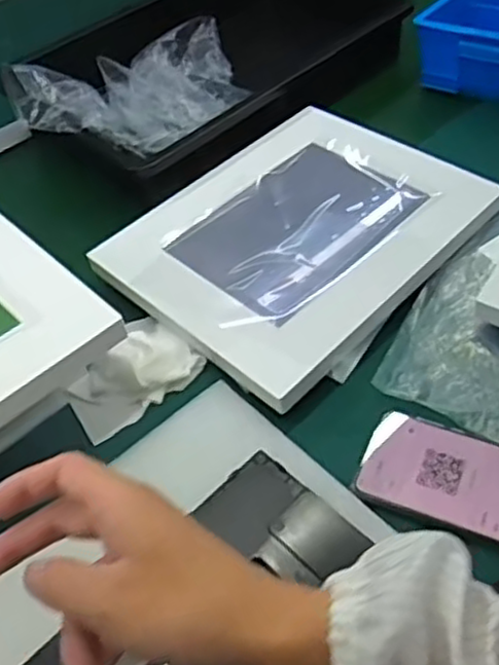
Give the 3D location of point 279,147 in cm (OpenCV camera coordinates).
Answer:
(3.0, -19.2, 74.5)

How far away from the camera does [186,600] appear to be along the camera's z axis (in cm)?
29.3

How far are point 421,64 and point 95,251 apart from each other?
451 millimetres

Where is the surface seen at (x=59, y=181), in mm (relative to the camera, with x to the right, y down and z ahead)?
(-235, -188, 913)

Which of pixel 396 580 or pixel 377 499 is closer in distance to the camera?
pixel 396 580

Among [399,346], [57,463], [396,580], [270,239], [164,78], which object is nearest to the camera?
[396,580]

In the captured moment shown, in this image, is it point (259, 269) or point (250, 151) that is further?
point (250, 151)

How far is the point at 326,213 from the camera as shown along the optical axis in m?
0.654

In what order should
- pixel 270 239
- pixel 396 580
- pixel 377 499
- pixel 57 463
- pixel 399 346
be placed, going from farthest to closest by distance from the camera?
pixel 270 239, pixel 399 346, pixel 377 499, pixel 57 463, pixel 396 580

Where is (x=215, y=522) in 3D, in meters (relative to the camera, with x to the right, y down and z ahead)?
(-0.022, 0.124, 0.506)

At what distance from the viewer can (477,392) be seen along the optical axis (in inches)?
21.70

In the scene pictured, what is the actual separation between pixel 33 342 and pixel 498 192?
0.414 meters

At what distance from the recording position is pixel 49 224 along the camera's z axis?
36.69 inches

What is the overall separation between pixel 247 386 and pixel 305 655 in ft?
0.972

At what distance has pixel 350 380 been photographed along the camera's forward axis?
55.0 centimetres

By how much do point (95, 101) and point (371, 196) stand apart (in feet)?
0.959

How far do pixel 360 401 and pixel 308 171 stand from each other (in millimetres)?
263

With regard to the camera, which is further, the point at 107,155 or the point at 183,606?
the point at 107,155

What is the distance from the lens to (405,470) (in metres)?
0.516

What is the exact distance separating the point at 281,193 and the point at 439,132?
0.815 feet

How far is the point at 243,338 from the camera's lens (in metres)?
0.582

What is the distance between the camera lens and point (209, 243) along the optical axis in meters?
0.657

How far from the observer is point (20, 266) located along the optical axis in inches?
21.07
